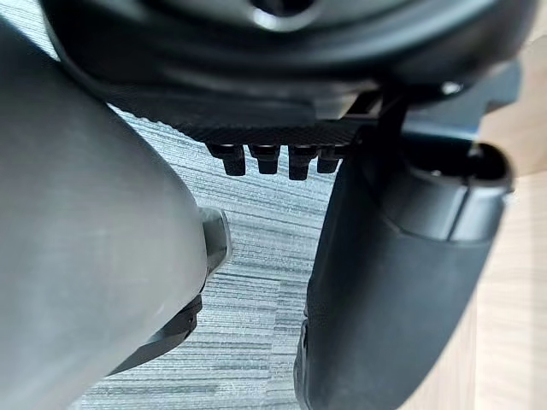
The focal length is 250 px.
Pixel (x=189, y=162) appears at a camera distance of 48.9 cm.
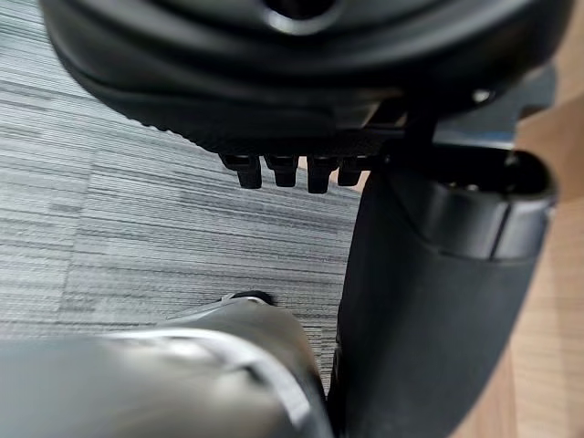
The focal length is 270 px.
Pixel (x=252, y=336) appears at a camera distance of 7.3 cm.
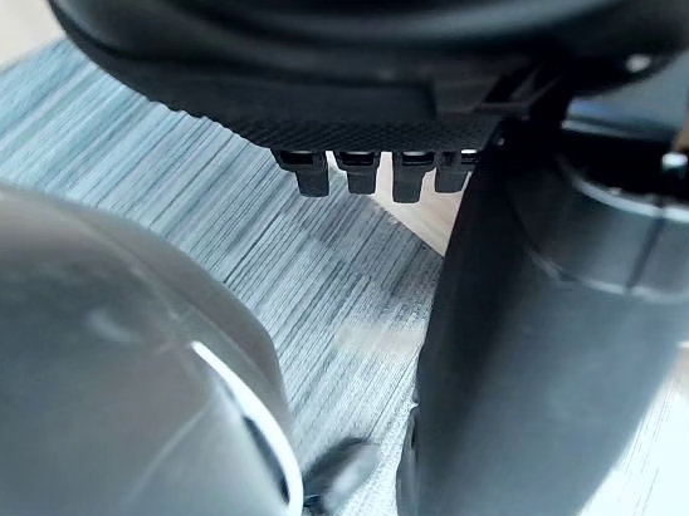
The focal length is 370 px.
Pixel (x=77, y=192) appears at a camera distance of 53.6 cm.
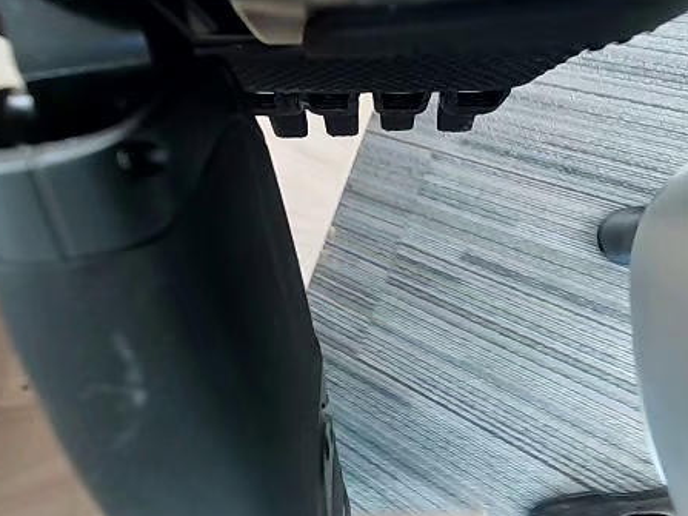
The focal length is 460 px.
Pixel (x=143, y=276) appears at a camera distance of 5.5 cm.
